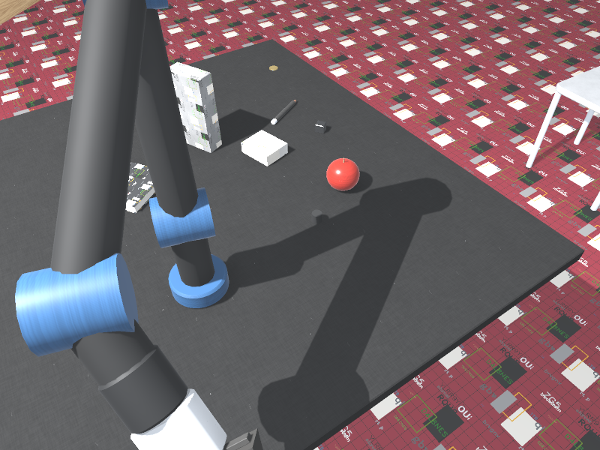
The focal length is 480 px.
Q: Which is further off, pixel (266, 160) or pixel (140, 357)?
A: The more distant is pixel (266, 160).
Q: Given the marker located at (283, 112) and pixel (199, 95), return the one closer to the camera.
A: Pixel (199, 95) is the nearer one.
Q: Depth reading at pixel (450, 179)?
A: Depth: 102.8 cm.
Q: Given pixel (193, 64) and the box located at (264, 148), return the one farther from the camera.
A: Pixel (193, 64) is the more distant one.
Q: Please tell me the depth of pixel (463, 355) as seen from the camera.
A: 173.1 cm or so.
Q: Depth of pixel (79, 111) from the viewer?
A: About 44.3 cm.
